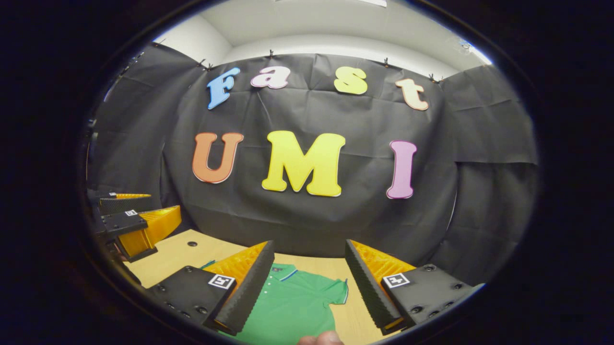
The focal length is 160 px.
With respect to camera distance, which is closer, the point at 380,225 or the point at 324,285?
the point at 324,285

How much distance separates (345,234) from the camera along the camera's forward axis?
64.3 centimetres

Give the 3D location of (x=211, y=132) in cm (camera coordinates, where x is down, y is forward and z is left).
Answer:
(-27.1, 66.4, 50.8)

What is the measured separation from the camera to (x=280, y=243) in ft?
2.16

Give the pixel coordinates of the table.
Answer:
[177,254]

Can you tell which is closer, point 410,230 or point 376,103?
point 410,230

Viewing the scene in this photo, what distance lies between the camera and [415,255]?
609mm

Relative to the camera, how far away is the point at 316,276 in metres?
0.48

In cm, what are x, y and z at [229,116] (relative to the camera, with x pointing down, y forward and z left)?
(-36.2, 67.5, 41.3)

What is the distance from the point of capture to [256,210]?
0.66 meters

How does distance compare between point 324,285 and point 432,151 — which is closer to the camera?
point 324,285

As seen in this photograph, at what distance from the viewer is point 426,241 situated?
23.84 inches

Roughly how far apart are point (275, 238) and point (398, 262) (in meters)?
0.67

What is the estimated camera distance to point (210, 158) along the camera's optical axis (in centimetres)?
66.7

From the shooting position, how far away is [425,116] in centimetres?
62.3

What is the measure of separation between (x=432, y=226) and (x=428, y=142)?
1.740ft

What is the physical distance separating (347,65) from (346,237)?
1.11 metres

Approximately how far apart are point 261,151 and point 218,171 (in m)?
0.25

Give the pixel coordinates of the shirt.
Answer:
(292, 306)
